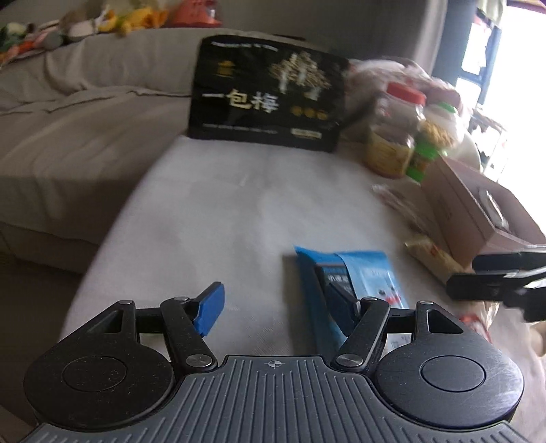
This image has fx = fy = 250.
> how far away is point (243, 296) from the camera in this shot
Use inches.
7.1 inches
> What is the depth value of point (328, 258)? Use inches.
7.9 inches
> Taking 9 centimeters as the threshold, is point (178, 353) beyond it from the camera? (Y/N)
N
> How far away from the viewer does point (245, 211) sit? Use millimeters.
254 millimeters
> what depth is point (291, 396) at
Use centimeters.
4.8 centimeters
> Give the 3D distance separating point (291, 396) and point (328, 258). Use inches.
6.2 inches
